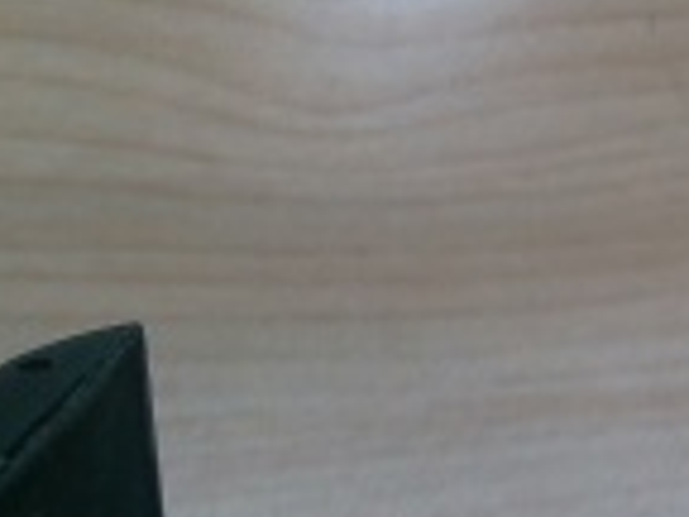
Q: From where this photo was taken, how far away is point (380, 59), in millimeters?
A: about 160 mm
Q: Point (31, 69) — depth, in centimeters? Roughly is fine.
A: about 15 cm
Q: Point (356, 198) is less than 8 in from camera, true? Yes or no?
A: yes
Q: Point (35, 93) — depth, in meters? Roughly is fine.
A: about 0.15 m
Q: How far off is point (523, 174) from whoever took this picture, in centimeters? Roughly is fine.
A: about 15 cm
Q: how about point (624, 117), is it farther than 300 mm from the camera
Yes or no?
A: no
